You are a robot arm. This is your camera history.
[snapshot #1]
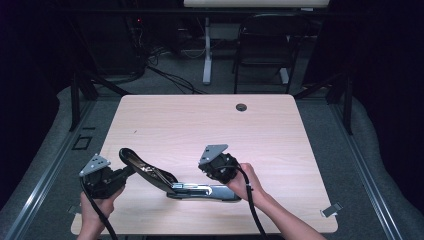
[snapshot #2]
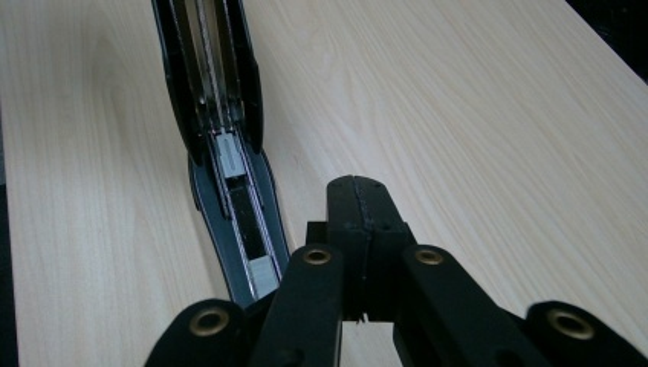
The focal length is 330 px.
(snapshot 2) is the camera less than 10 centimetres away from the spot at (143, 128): No.
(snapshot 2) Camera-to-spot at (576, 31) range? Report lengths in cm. Around 39.8 centimetres.
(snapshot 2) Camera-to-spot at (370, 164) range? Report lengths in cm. Around 26.2 centimetres.
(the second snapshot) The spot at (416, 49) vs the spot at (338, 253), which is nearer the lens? The spot at (338, 253).
